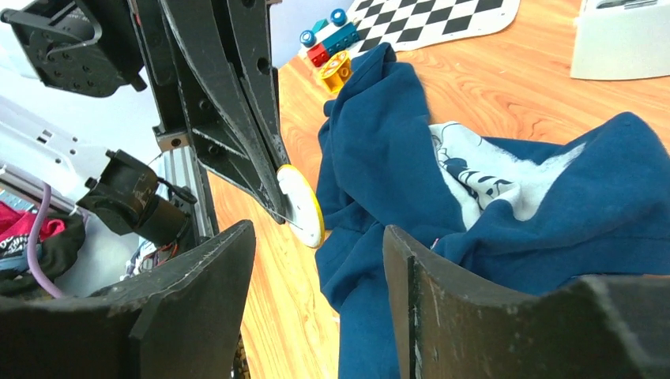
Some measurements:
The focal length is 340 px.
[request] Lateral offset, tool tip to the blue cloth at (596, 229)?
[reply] Probably 148 millimeters to the right.
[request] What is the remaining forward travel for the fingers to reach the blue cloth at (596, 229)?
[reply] 16 millimeters from the fingertips.
